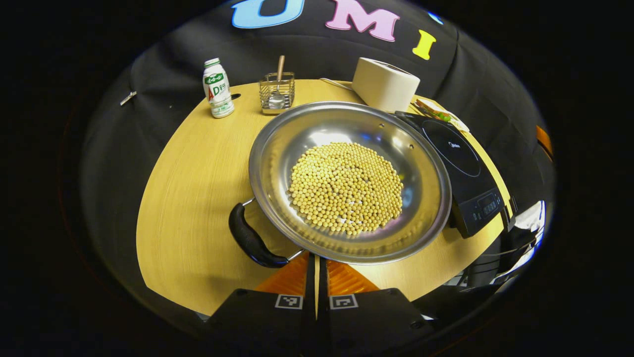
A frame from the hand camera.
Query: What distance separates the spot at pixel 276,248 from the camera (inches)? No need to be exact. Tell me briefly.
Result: Depth: 7 in.
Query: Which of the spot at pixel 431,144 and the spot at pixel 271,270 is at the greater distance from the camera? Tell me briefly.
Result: The spot at pixel 431,144 is the farther one.
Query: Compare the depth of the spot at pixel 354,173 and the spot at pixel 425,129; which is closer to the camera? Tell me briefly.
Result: The spot at pixel 354,173 is nearer.
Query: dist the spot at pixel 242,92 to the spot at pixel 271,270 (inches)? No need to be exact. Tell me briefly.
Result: I get 23 in.
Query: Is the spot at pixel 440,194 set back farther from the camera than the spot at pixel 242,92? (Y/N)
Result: N.
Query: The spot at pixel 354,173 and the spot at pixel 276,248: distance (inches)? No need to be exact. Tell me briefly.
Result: Approximately 6 in.
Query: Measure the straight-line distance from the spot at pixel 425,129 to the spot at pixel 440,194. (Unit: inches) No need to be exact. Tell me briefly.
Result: Just about 8 in.
